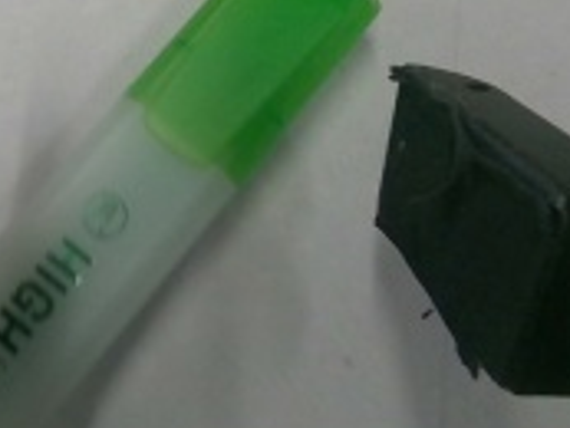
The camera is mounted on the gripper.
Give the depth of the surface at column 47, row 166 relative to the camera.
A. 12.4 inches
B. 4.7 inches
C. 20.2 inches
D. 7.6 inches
B.
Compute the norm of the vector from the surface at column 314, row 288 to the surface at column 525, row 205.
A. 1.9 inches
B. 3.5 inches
A.
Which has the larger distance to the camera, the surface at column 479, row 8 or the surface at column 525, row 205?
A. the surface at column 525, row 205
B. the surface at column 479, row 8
B.
